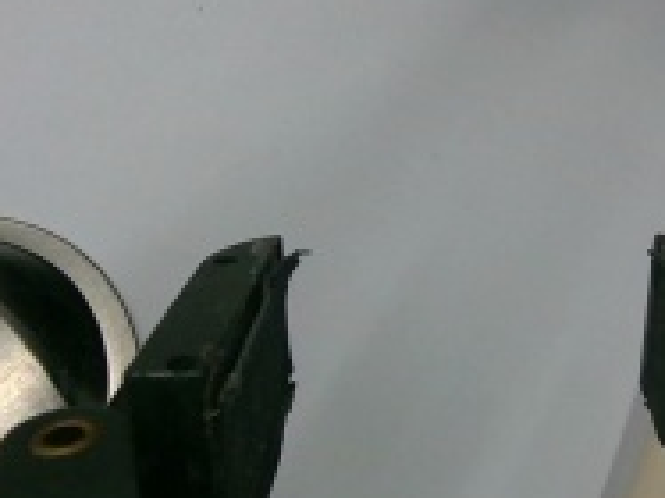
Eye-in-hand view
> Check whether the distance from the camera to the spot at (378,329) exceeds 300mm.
No.
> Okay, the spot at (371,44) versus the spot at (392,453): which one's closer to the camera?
The spot at (392,453).
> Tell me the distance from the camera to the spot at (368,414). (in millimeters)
210mm.
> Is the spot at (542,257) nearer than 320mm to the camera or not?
Yes.
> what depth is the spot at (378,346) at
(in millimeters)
221mm.
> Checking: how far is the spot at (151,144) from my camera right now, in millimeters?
276mm.
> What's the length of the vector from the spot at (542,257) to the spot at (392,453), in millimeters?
76mm.
